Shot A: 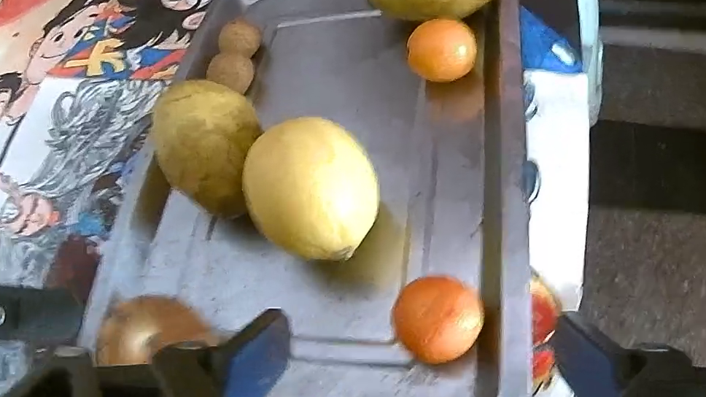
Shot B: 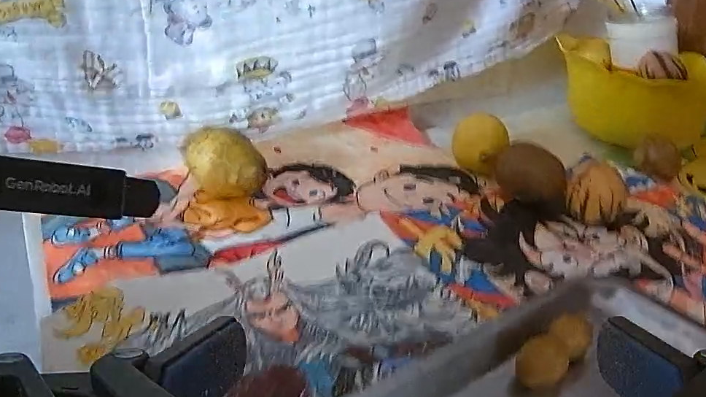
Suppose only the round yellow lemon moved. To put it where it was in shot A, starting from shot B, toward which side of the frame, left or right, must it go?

left

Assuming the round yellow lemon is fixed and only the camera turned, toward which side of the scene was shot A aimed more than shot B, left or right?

right

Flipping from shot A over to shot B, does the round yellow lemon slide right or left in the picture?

right

